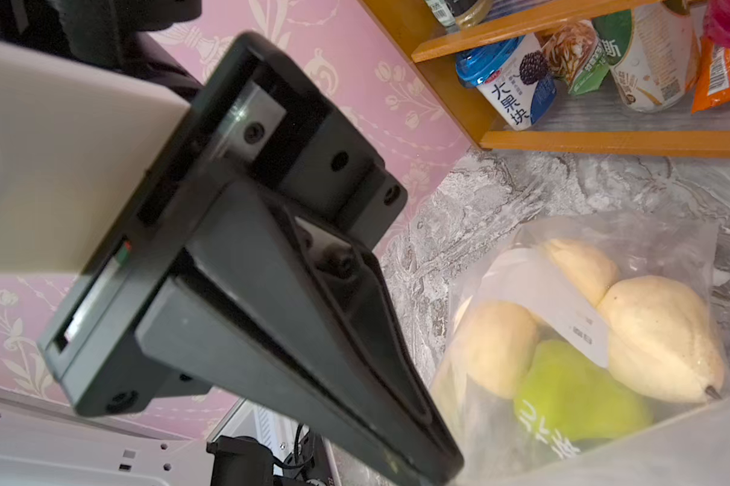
**Question:** Tell me how far into the scene the pear at (668, 364) sits, measured from the camera. (in cm)
**Answer:** Roughly 24.4 centimetres.

**Question:** How wide must the gripper open to fit around the pear at (668, 364)? (in cm)
**Answer:** Best guess: 6.2 centimetres.

